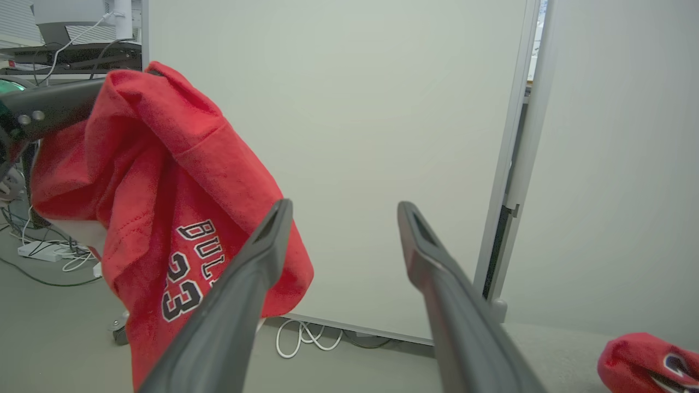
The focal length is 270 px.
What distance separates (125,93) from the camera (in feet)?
0.41

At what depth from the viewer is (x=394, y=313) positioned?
0.77m

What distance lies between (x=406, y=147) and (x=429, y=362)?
2.073 feet

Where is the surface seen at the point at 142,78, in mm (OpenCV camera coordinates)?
(-103, -59, 132)

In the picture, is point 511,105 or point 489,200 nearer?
point 511,105

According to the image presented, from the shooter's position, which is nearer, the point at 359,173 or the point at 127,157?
the point at 127,157

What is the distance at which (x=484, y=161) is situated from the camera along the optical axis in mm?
634

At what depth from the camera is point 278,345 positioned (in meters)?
0.80

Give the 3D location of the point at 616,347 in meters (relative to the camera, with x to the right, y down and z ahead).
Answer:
(0.251, 0.141, 0.231)

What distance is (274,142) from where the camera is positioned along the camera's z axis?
71.8 centimetres

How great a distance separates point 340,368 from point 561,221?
0.69m

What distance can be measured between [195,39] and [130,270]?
77.5 cm

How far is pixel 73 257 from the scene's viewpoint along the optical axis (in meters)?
1.12

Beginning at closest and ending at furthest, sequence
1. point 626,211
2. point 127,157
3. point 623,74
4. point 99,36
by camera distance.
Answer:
1. point 127,157
2. point 623,74
3. point 626,211
4. point 99,36

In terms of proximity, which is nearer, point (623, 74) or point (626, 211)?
point (623, 74)

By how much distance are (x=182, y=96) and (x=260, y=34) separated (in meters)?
0.64

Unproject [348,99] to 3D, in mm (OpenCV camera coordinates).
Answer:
(3, -237, 658)

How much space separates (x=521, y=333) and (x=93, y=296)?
4.277ft

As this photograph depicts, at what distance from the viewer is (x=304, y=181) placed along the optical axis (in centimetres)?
72.6

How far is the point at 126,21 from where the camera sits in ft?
2.67

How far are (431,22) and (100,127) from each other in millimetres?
657

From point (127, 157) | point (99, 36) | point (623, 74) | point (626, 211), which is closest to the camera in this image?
point (127, 157)

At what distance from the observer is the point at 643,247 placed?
600 millimetres
